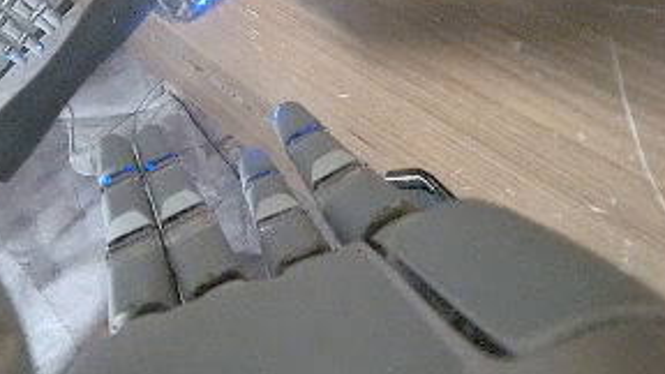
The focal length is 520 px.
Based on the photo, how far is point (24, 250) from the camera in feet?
2.628

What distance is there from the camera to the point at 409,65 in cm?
20.3

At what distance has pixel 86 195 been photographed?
2.689ft

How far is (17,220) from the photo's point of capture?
2.680 ft

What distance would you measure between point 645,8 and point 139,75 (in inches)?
34.99

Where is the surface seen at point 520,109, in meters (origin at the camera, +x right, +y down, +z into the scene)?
(0.055, -0.023, 0.177)

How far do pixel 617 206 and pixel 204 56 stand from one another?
1.157ft

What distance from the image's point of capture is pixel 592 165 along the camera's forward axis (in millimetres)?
179

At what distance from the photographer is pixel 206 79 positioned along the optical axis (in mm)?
547

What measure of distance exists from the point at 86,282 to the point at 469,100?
754mm

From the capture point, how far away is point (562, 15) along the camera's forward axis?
132 mm

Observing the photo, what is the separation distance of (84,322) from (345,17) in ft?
2.412

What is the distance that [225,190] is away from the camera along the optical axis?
0.782 metres

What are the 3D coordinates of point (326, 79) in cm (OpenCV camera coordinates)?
(-0.6, -5.3, 28.0)

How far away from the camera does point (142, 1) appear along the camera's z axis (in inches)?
6.03

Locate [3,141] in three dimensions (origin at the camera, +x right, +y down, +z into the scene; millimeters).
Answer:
(-102, -12, 142)
